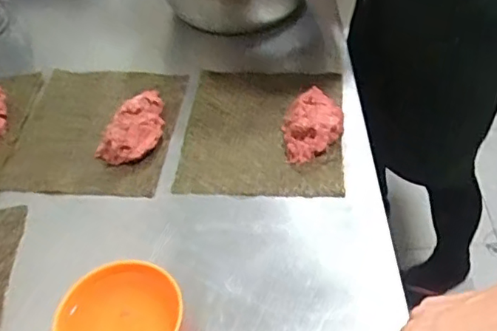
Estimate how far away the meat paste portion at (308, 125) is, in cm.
66.1
